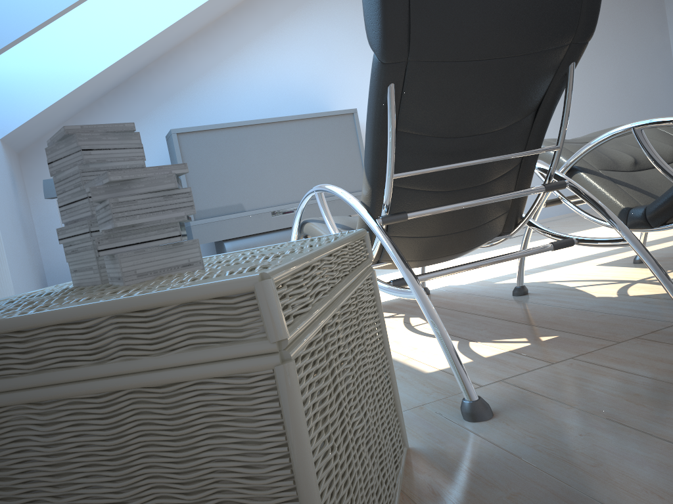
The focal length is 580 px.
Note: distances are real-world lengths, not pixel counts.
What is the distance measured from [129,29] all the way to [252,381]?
4496mm

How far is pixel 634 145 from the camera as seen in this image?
101 inches

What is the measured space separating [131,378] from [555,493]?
783 millimetres

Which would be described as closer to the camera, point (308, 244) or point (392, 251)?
point (308, 244)

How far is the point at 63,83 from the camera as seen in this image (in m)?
4.28

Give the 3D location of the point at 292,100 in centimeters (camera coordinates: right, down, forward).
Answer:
(-42, -145, 555)

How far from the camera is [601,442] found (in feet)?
3.87

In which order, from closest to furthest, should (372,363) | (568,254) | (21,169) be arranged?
(372,363)
(568,254)
(21,169)

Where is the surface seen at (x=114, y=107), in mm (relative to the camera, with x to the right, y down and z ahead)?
(-1918, -1247, 5040)

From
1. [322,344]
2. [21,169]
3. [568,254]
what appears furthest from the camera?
[21,169]

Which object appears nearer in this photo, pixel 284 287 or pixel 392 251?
pixel 284 287

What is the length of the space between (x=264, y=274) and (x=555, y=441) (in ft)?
2.97

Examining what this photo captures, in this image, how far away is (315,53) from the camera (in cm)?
562

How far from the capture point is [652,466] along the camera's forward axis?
1.05m

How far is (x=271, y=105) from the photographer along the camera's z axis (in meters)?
5.48

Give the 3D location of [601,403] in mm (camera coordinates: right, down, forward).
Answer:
(623, 357, 1373)

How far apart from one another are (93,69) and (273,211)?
175 centimetres

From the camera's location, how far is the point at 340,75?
18.7ft

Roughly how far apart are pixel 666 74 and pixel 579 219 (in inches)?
99.5

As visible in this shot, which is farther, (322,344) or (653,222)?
(653,222)

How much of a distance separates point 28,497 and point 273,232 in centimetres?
437

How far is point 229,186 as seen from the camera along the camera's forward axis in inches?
191

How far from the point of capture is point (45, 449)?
0.65m
